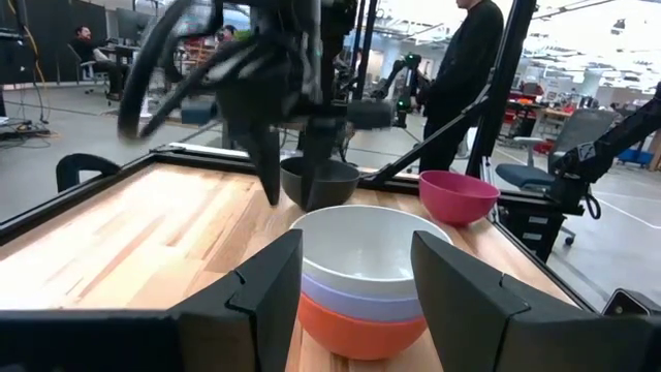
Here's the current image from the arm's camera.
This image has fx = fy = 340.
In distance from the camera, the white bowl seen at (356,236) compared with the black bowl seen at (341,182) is closer.
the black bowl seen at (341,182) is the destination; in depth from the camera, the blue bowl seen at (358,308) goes farther
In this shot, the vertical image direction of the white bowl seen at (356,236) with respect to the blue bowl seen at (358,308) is up.
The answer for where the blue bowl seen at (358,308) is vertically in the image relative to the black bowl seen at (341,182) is down.
